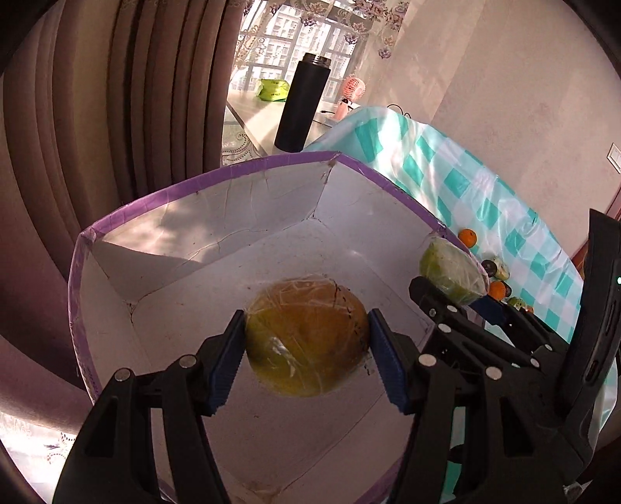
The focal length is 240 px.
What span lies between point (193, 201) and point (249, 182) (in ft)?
0.216

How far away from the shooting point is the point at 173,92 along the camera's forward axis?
46.8 centimetres

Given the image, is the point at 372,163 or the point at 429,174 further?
the point at 429,174

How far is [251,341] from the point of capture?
99 mm

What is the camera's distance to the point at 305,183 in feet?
0.963

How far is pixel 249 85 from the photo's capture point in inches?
37.29

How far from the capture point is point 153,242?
0.188m

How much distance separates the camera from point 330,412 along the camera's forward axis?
0.196 m

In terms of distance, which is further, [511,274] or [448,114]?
[448,114]

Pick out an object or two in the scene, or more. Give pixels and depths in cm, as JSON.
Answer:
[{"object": "black flask", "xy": [302, 100], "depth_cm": 39.6}, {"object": "plastic-wrapped orange-brown fruit", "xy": [307, 334], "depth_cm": 9.3}]

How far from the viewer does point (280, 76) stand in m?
0.978

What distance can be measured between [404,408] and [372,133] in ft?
1.176

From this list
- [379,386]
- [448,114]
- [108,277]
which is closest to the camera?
[108,277]

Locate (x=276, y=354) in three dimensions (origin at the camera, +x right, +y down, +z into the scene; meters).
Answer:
(-0.014, 0.041, 0.092)

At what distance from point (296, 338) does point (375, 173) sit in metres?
0.243

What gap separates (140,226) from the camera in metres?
0.167

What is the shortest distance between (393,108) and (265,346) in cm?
111.2

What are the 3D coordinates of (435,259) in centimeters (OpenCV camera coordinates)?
(9.1, 0.3, 15.6)
